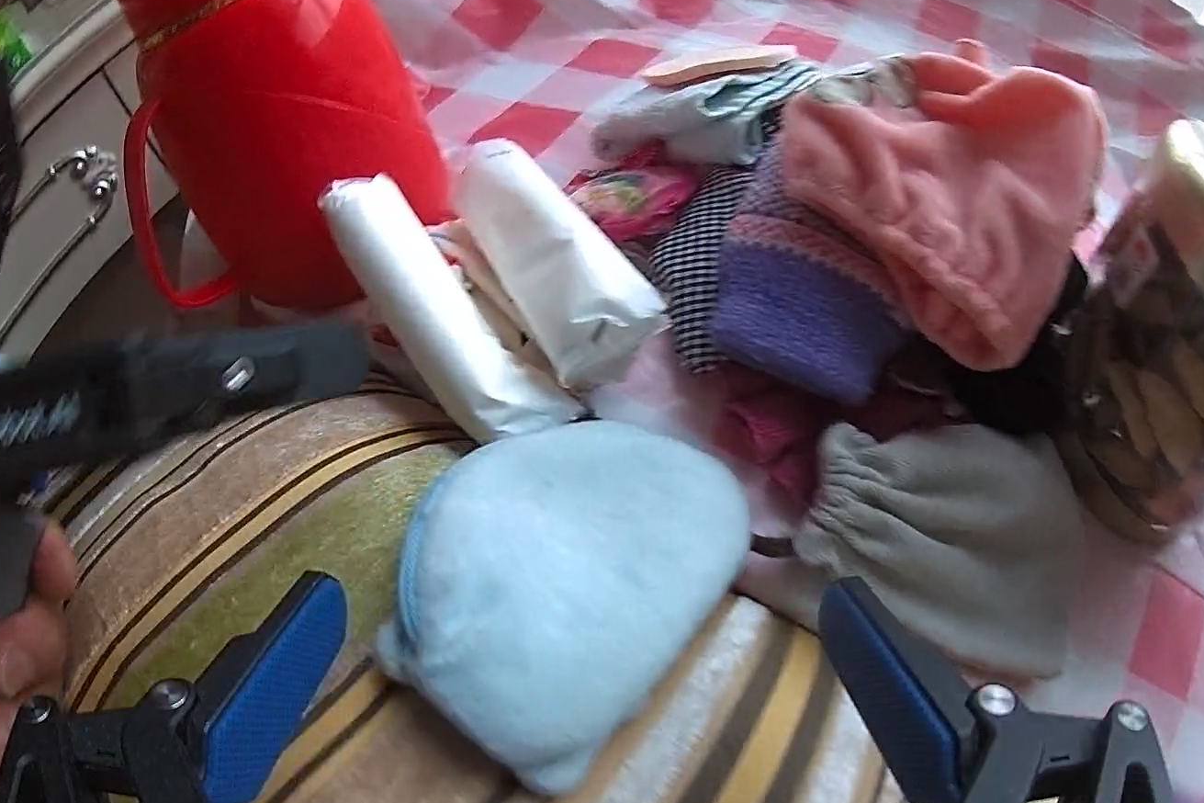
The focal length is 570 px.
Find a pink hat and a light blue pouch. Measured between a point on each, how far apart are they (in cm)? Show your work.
Pink hat: pixel (969, 185), depth ~ 15.3 cm
Light blue pouch: pixel (566, 559), depth ~ 13.3 cm
Gap across the image ~ 18.4 cm
Depth gap = 15.3 - 13.3 = 2.0 cm
Distance = sqrt(gap across the image**2 + depth gap**2) = sqrt(18.4**2 + 2.0**2) = 18.5 cm
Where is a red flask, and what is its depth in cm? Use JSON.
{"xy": [275, 82], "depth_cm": 16.4}
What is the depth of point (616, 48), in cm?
34.5
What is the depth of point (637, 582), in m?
0.14
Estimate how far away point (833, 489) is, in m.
0.17
